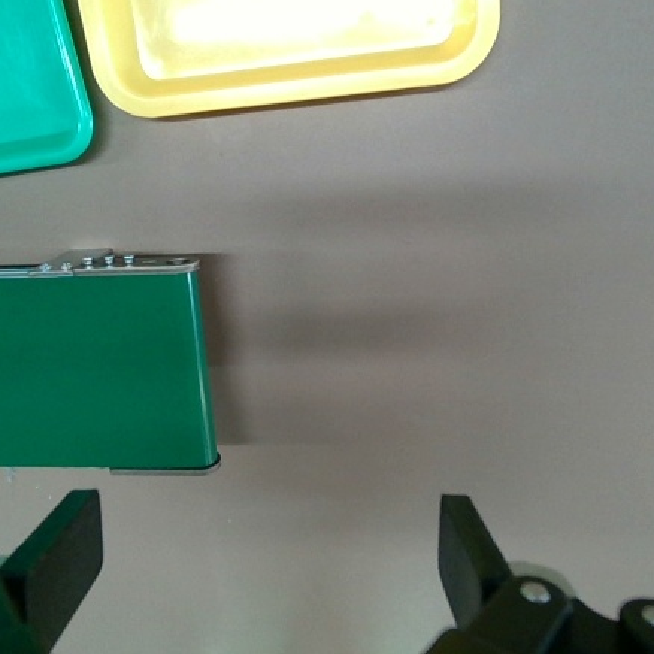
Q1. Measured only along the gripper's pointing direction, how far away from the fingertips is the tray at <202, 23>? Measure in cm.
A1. 25.8 cm

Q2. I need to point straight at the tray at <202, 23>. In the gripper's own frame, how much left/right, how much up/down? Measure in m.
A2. 0.063 m left, 0.220 m up

